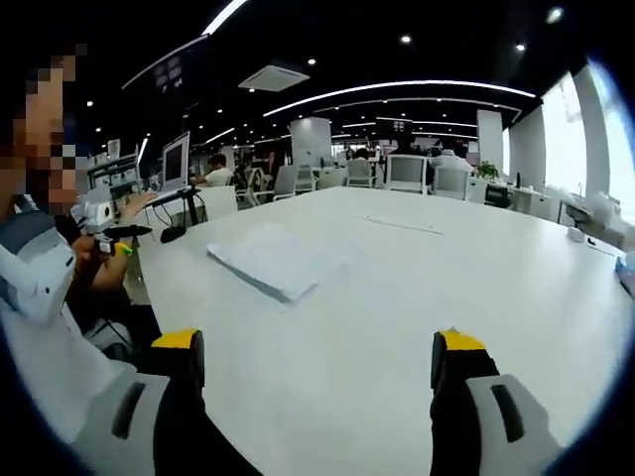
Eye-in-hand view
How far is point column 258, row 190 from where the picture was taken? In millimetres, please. 2822 mm
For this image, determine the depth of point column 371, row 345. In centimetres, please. 19.5 cm
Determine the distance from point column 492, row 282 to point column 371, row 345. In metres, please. 0.248 m
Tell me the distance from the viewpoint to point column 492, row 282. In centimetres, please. 25.4 cm
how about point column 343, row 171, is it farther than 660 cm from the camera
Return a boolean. false
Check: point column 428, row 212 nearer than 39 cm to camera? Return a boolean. false
